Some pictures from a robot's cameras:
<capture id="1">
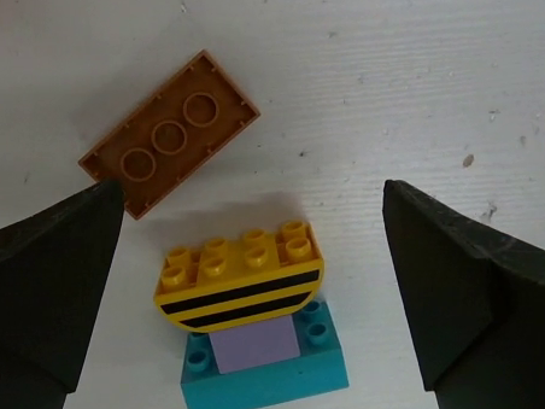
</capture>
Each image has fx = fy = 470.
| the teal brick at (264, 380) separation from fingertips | 3.2 in |
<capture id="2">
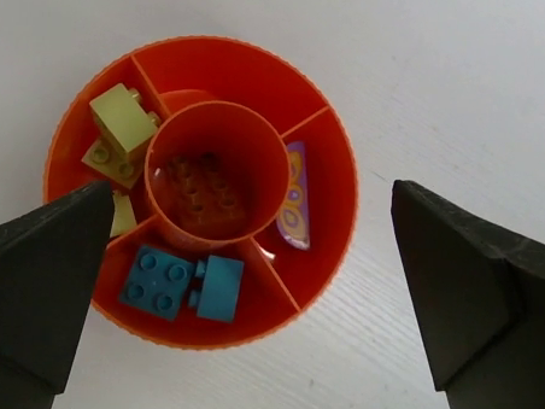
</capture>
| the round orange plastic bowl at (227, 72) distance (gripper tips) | 5.3 in |
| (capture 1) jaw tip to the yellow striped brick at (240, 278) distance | 1.5 in |
